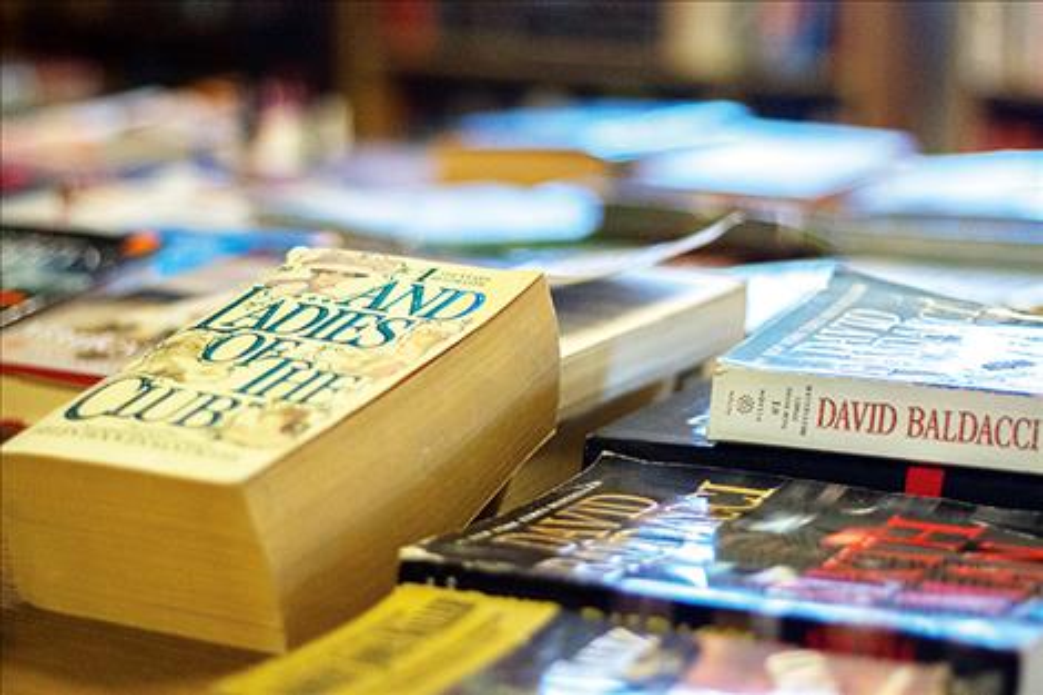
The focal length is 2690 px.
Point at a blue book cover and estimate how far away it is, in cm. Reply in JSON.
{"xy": [777, 160], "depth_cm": 143.7}
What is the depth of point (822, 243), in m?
1.183
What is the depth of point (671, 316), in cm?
96.2
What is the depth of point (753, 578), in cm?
77.7
